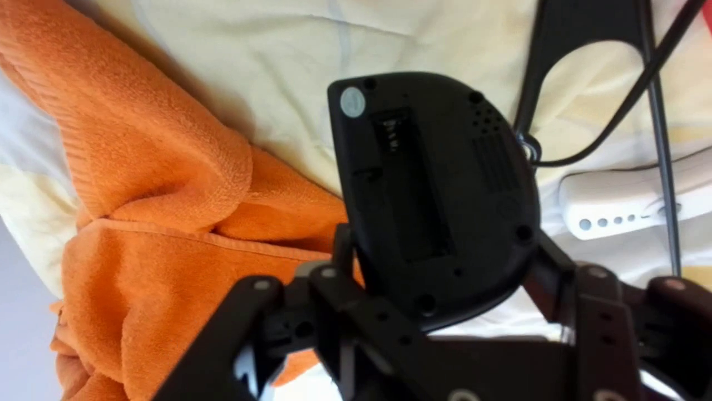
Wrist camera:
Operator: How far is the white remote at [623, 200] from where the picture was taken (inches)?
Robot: 11.0 in
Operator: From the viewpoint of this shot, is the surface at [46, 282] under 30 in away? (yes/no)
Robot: Yes
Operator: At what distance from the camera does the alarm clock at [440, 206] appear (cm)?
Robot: 13.9 cm
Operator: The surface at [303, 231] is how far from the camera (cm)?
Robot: 30.3 cm
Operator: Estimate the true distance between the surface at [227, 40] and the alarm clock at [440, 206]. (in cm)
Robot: 14.1 cm
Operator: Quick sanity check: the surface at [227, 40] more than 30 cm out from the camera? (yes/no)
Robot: No
